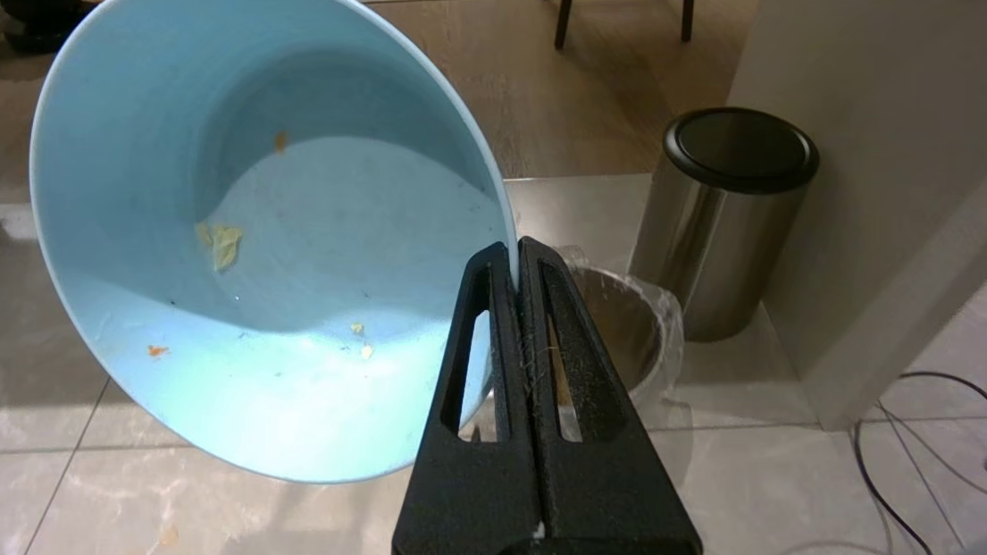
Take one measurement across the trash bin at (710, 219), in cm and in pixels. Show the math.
Real size: about 20.0 cm
Opposite edges: (649, 193), (779, 249)
Size in pixels = sqrt((779 - 649)^2 + (249 - 193)^2) = 142 px
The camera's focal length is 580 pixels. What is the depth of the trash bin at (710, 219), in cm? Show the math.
Distance = focal length * real size / size in pixels = 580 * 20.0 / 142 = 81.7 cm
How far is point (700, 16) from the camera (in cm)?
189.5
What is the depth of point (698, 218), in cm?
79.1
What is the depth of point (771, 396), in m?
0.88
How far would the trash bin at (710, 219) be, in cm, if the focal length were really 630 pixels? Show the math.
Distance = focal length * real size / size in pixels = 630 * 20.0 / 142 = 88.7 cm
